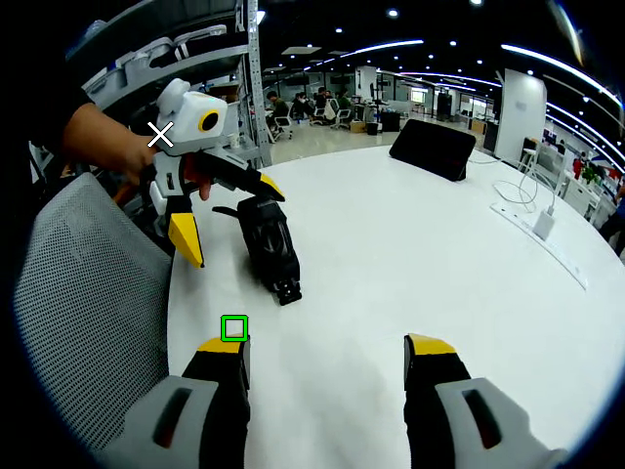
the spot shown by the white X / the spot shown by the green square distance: 22 cm
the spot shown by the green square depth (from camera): 18 cm
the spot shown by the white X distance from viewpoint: 15 cm
